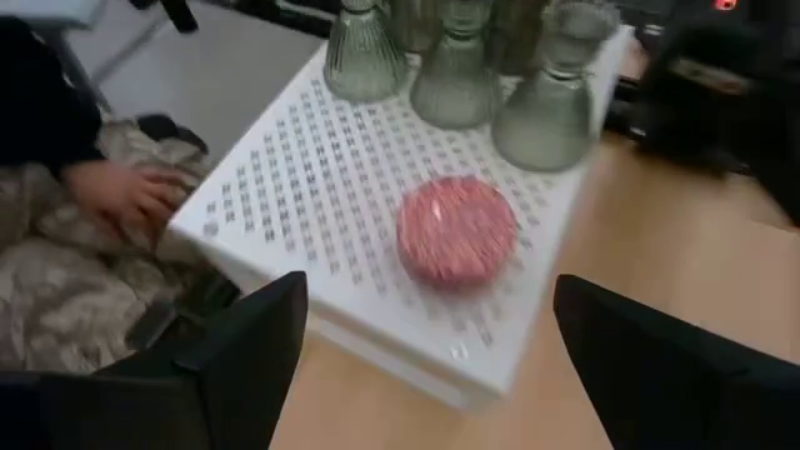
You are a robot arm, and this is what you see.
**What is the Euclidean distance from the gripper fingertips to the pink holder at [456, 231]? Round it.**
10 cm

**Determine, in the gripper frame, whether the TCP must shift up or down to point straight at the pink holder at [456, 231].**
down

